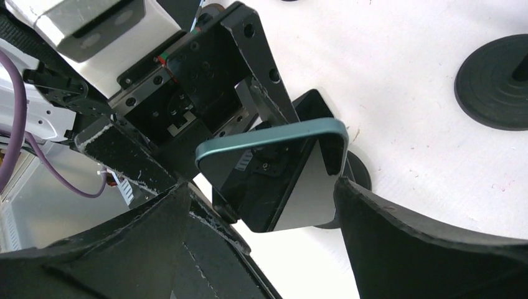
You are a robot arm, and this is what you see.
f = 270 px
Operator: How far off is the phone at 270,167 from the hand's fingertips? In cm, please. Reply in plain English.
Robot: The phone at 270,167 is located 1.5 cm from the end effector's fingertips.
